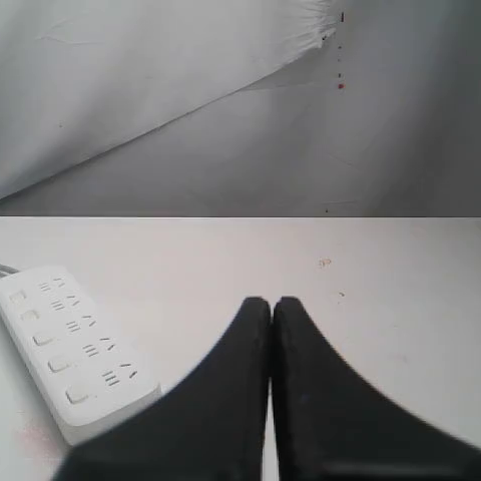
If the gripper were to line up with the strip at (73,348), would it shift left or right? left
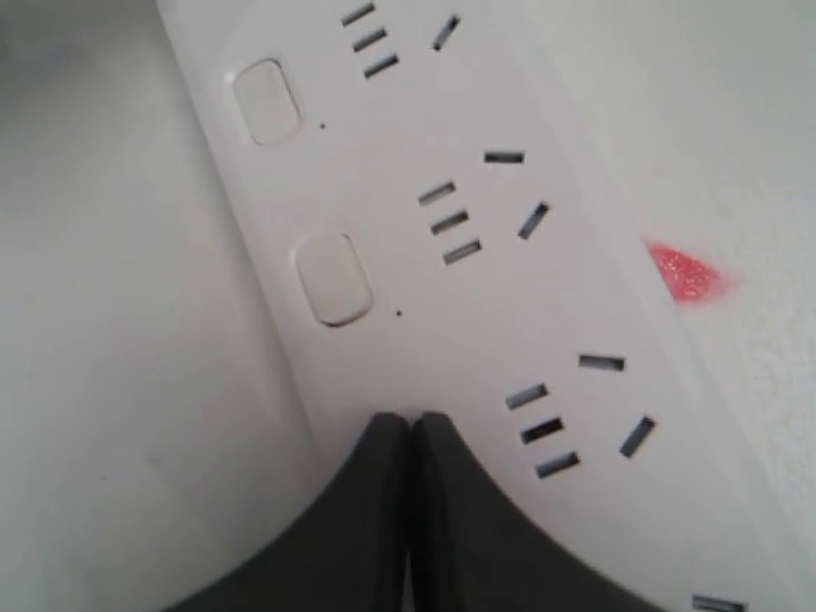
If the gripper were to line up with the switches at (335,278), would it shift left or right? left
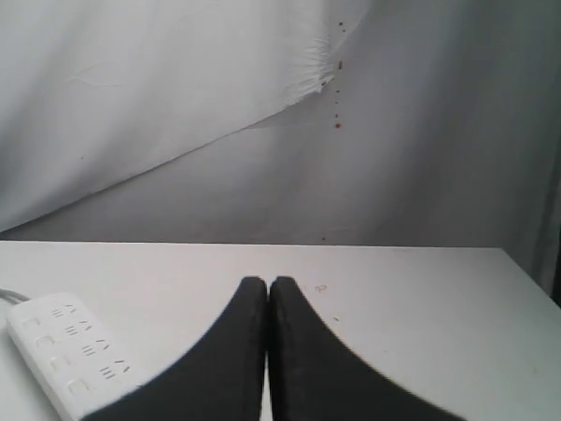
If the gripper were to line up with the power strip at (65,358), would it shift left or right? left
